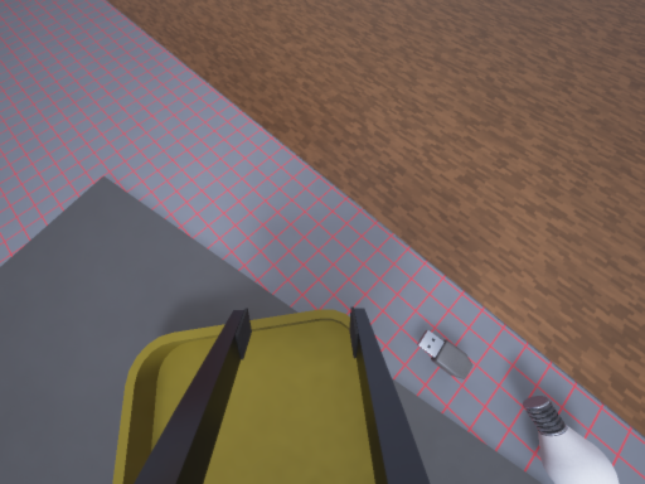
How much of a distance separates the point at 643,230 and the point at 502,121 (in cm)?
59.4

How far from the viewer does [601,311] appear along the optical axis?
738 mm

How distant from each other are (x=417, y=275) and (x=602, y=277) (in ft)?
3.29

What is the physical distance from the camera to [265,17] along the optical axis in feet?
4.42

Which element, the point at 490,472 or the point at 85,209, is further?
the point at 85,209

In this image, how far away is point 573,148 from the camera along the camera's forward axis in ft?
3.13

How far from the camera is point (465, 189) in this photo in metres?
0.91

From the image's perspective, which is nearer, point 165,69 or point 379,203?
point 165,69

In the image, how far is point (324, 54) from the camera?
1214mm

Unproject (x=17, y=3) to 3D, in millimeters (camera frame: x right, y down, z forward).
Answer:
(-424, -331, 344)

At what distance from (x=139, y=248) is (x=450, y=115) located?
3.971 ft

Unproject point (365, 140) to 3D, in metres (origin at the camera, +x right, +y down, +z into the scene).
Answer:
(0.177, -0.413, 1.009)

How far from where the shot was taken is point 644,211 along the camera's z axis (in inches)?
33.44

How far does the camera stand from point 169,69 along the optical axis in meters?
0.28

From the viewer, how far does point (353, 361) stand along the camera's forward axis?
0.16m

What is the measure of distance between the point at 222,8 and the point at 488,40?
1422mm

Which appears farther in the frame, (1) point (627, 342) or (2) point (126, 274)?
(1) point (627, 342)
